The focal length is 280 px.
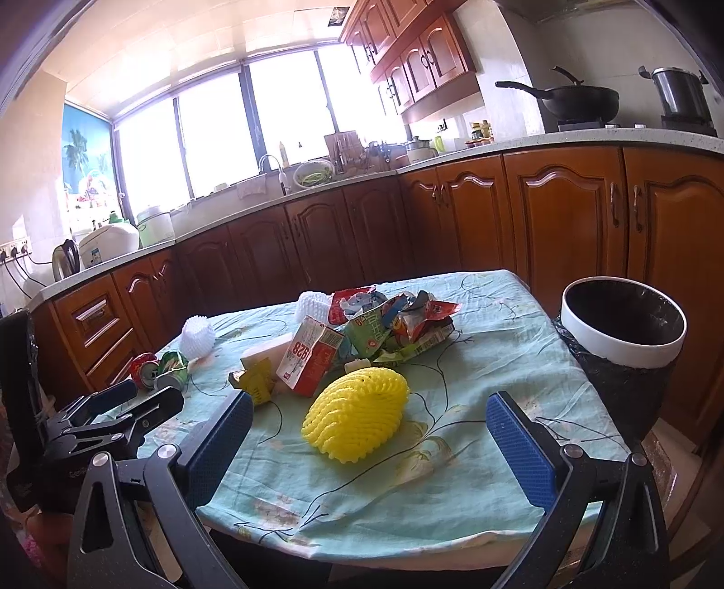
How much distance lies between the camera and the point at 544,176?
644 millimetres

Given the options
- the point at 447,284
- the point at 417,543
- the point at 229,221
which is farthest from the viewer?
the point at 229,221

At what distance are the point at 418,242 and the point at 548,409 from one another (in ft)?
5.090

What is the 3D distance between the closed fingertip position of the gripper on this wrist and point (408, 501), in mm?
110

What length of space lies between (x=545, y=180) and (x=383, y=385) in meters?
0.811

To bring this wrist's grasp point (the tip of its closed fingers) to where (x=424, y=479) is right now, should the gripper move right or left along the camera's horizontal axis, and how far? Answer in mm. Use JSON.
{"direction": "right", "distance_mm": 41}

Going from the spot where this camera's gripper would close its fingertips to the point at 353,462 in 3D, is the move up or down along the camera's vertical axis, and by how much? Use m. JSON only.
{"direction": "down", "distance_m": 0.084}

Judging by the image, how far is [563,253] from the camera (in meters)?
0.693

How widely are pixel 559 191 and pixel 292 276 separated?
4.709ft

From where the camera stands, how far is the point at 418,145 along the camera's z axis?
1604 millimetres

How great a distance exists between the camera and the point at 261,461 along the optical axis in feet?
0.748

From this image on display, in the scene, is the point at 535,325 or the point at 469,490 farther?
the point at 535,325

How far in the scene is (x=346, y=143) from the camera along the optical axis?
175.7cm

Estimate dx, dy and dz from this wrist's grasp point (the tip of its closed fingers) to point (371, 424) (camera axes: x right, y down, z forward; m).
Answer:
(0.002, 0.053, 0.078)

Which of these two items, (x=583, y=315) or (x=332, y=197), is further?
(x=332, y=197)

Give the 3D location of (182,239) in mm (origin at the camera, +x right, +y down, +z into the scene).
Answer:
(-1095, -419, 1341)

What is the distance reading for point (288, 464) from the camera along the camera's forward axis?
0.730 ft

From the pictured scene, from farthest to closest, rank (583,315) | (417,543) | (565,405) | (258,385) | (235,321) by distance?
(235,321), (583,315), (258,385), (565,405), (417,543)

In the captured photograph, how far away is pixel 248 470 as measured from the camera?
0.218m

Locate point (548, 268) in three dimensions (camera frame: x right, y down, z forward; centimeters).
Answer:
(60.0, -14.1, 78.1)

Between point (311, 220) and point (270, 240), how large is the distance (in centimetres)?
26.8

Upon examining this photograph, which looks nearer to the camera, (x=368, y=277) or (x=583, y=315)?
(x=583, y=315)

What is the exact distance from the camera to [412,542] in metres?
0.135

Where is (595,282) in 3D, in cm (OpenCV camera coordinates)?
(35.8, -4.5, 32.8)

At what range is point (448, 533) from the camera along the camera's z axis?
0.443ft

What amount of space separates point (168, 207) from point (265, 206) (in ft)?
3.664

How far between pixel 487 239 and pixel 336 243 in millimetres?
907
